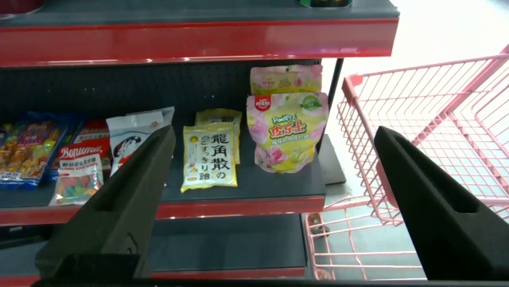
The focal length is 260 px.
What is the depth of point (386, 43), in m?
0.28
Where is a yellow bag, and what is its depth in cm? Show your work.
Position in the image: (211, 155)
Edges: (184, 158), (233, 155)
Span in pixels = √((233 - 184)² + (158 - 155)²) = 49 px
Physical span ≈ 12.1 cm
Depth = focal length · physical span / span in pixels = 260 · 12.1 / 49 = 64.2 cm
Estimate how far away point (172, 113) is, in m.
0.72
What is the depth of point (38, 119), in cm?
71.0
